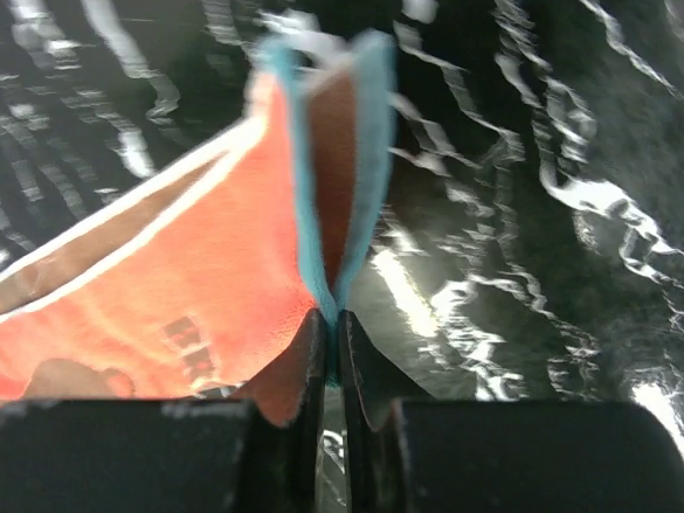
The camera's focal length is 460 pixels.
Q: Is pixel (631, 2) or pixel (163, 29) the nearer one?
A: pixel (631, 2)
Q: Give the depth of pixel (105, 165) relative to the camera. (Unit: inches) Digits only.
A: 10.8
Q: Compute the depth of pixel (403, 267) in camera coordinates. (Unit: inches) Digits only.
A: 9.4
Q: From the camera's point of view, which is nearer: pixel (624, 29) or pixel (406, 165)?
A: pixel (624, 29)
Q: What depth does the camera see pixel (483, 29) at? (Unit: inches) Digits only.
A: 7.1
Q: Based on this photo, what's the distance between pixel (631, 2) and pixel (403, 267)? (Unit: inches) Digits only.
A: 5.6
